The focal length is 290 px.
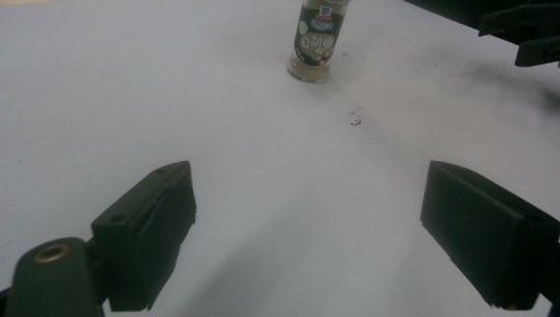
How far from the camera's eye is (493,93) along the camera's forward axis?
338 mm

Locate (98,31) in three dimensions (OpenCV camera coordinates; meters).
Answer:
(-0.172, -0.121, 0.269)

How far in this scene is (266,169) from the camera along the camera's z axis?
7.42 inches

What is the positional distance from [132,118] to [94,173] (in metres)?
0.051

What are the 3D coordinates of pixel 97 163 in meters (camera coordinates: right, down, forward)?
(-0.108, 0.003, 0.167)

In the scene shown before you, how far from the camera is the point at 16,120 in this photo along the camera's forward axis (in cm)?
17.8

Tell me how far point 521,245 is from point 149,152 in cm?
18.1

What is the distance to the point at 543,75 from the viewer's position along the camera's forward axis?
412 millimetres

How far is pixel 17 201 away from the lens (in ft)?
0.470

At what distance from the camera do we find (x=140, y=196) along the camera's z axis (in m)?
0.072

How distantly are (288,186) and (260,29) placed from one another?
0.231 m

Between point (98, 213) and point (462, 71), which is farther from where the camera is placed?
point (462, 71)

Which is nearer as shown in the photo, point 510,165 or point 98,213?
point 98,213

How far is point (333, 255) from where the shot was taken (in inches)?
6.08

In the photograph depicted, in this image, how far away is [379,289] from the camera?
5.74 inches

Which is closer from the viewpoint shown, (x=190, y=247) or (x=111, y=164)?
(x=190, y=247)

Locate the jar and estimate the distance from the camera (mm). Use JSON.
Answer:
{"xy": [316, 41], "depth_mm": 245}

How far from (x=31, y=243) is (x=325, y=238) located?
0.143 metres
